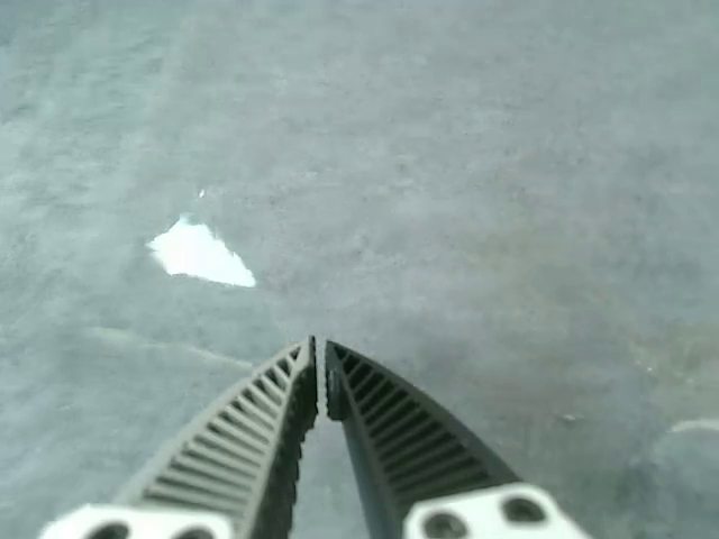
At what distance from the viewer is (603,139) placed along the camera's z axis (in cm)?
22.3

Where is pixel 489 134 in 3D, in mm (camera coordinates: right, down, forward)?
(59, -61, 227)

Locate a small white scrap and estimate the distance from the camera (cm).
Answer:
(200,254), 20.9 cm

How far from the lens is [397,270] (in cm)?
20.2

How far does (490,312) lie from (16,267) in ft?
0.639

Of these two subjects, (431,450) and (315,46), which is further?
(315,46)

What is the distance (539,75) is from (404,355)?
15.0cm

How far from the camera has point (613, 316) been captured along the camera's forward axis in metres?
0.189

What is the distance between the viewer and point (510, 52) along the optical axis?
0.807ft

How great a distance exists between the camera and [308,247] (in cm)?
20.8

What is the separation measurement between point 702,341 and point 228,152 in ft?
0.673

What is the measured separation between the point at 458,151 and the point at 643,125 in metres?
0.082

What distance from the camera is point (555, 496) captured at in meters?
0.166

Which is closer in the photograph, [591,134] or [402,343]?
[402,343]

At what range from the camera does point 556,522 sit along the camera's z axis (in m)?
0.071

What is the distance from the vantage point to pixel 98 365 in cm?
19.3

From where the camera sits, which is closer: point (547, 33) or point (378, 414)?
point (378, 414)

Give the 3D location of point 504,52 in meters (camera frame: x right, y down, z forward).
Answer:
(0.071, -0.106, 0.246)
